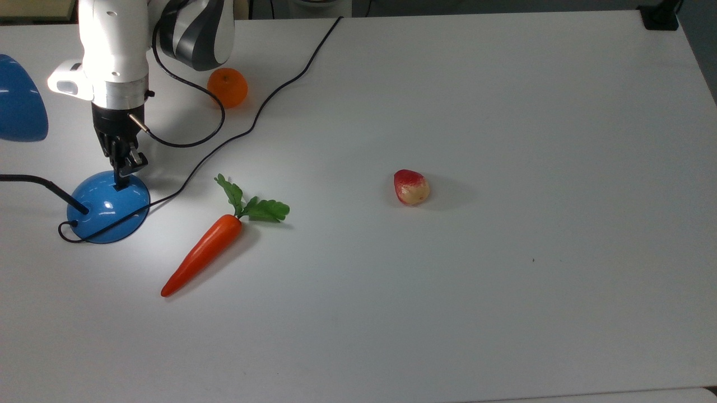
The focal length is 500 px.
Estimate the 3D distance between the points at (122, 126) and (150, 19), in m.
0.166
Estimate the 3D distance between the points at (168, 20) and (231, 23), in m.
0.088
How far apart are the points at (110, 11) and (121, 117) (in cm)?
16.8
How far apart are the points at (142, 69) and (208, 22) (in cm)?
11.7
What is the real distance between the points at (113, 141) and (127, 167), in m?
0.045
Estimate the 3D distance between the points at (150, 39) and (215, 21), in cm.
10.5
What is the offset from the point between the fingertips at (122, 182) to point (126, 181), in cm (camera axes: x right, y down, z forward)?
1.2, -0.2, -1.1
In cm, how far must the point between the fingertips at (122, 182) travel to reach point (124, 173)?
6.2
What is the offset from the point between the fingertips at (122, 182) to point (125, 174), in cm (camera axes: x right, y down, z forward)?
3.2, -1.2, -5.6
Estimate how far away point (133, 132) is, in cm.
78.0
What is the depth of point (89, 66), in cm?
69.2
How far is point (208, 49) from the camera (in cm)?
72.9
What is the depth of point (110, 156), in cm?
83.0
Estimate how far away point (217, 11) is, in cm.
71.8
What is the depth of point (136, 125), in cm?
77.8
